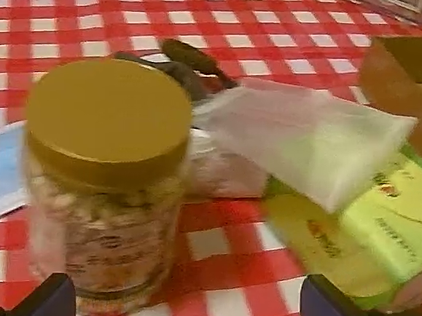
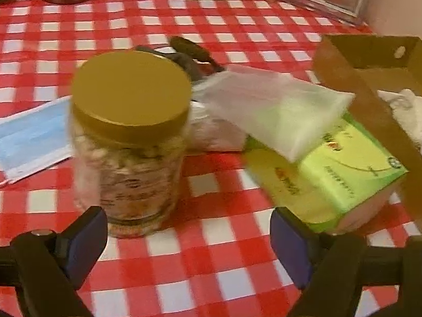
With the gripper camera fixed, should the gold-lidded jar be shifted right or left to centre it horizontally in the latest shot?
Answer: right
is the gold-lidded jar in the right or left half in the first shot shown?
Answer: left
